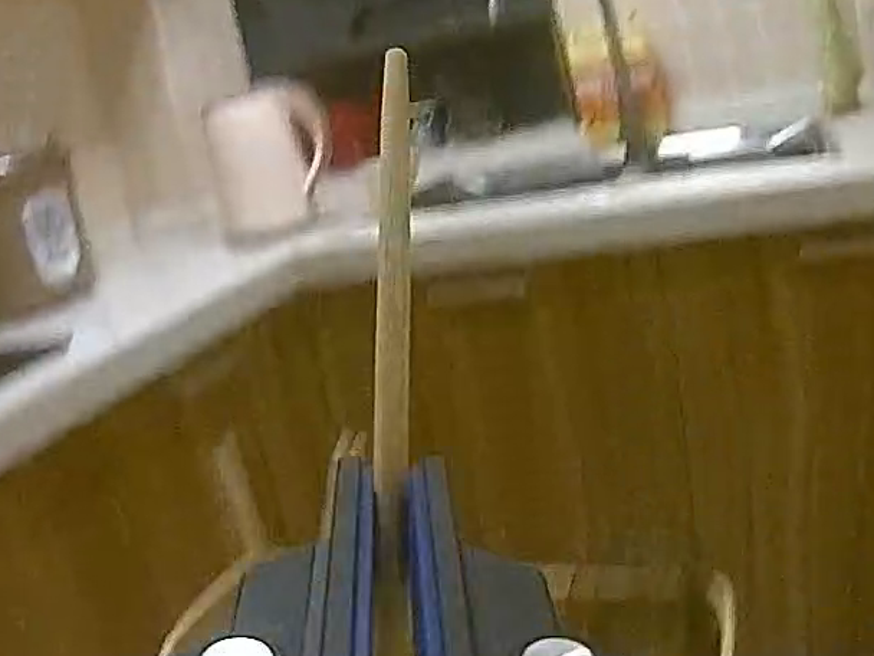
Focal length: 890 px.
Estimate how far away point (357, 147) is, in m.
1.782
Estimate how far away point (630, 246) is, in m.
1.079
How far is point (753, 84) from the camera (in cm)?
148.3
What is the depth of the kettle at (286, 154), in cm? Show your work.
True size ≈ 19.3 cm
Endpoints: (212, 170), (328, 146)
Size in the image = √((328 - 212)² + (170 - 146)²) = 118 px
Depth = focal length × true size / size in the image = 890 × 19.3 / 118 = 145.6 cm
